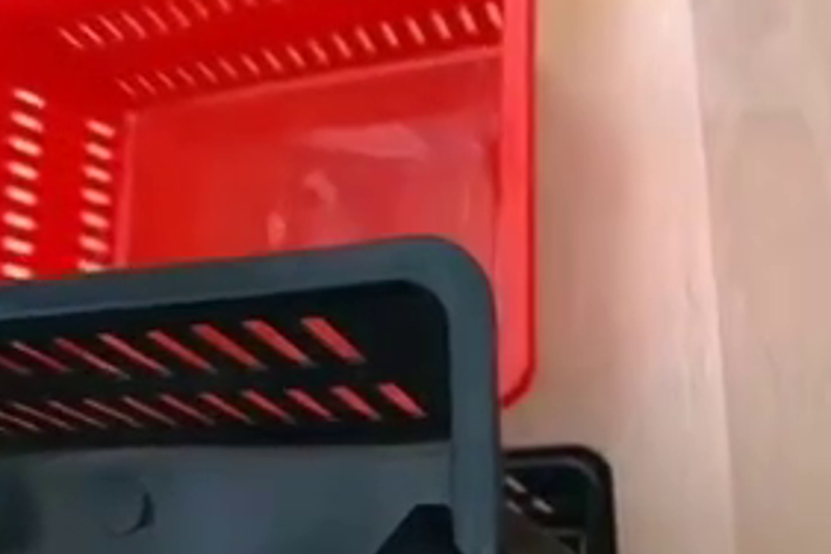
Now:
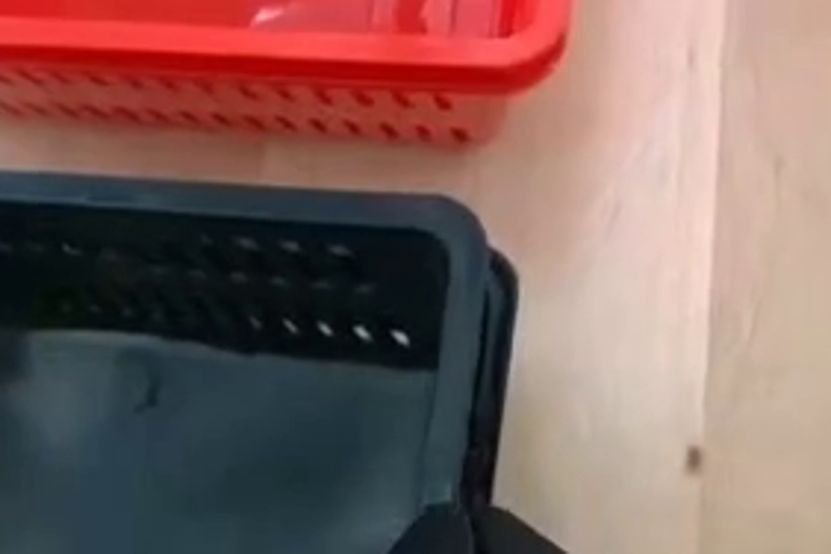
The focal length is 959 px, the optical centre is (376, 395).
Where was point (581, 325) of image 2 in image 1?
[625, 524]
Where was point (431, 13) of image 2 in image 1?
hidden
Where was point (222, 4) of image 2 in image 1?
hidden
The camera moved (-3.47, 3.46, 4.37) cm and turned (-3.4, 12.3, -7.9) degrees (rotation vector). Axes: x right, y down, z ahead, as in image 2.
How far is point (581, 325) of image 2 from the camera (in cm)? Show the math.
Match in image 1: (625, 524)
Lens distortion: small
With the camera's turn undone = (625, 524) rotated by (3.4, -12.3, 7.9) degrees = (398, 481)
Parallax in x = 398 − 581 = -183 px
Pixels from centre = 398 − 376 = 22 px
Depth = (focal length × move right − pixels from centre × move ahead) ÷ parallax = (959 × (-3.47) − 22 × 4.37) ÷ (-183) = (-3327.73 − 96.14) ÷ (-183) = -3423.87 ÷ (-183) = 18.7 cm
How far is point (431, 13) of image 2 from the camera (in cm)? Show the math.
Match in image 1: hidden, so can't triangulate
Depth by eye ≈ 19.6 cm
